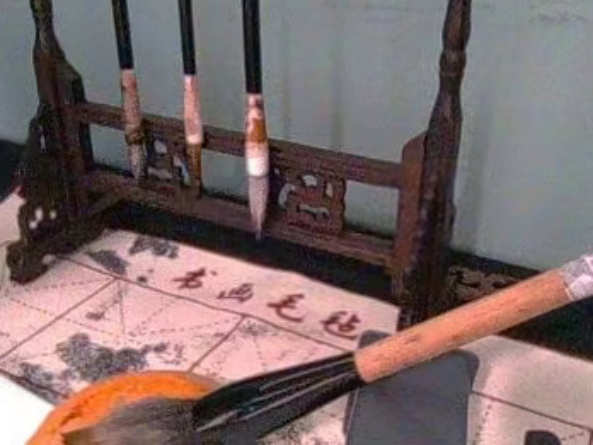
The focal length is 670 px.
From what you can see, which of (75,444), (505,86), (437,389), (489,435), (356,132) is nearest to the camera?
(437,389)

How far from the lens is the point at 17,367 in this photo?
0.38 m

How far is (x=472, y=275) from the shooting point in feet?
1.46

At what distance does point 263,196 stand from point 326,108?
0.14 m

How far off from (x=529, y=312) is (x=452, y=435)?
0.175 ft

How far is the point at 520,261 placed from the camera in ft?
1.53

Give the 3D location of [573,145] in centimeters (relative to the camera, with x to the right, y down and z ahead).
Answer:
(17.7, -4.9, 41.5)

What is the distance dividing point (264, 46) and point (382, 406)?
0.32m

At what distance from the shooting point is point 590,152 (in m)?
0.41

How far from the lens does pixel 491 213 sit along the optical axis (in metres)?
0.46

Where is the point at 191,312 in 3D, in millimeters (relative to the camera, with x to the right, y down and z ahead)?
(-63, 55, 415)

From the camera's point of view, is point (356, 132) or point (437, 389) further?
point (356, 132)

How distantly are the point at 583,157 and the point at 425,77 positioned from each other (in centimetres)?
11.6

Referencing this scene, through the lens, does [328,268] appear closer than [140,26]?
Yes

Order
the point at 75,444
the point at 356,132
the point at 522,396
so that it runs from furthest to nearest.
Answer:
the point at 356,132, the point at 522,396, the point at 75,444

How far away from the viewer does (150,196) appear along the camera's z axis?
42.7cm

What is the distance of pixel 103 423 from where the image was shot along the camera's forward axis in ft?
0.98

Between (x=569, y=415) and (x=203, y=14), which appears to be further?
(x=203, y=14)

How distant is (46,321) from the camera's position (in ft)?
1.36

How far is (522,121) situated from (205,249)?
0.23 meters

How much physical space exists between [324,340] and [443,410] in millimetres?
141

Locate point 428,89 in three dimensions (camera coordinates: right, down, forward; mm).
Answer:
(90, -90, 449)

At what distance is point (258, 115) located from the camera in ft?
1.17
